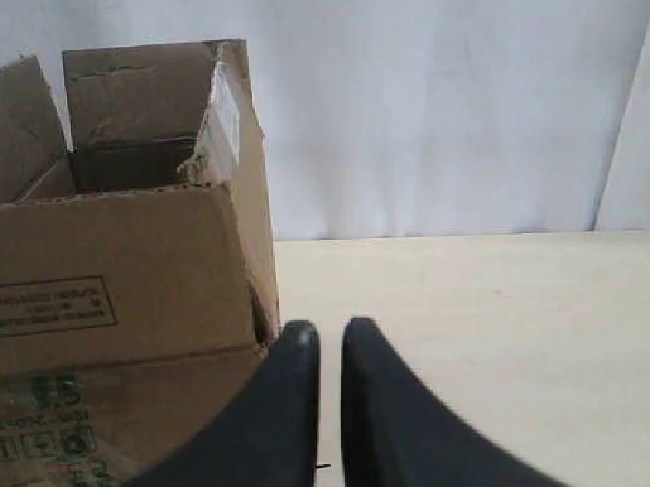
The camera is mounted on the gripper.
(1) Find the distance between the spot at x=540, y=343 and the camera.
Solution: about 0.534 m
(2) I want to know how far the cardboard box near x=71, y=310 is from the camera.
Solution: about 0.190 m
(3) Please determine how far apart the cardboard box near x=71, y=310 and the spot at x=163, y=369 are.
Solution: about 0.037 m
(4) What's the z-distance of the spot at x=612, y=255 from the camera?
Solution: about 0.691 m
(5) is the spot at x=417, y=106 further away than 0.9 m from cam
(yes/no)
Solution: no
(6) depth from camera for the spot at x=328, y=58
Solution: about 0.622 m
